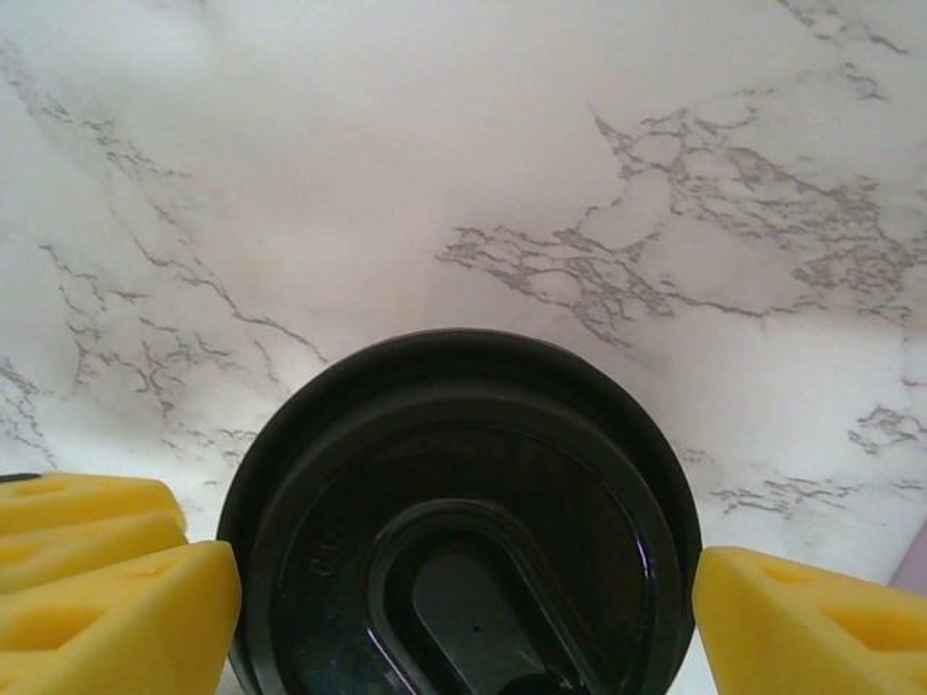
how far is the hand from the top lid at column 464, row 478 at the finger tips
1.6 cm

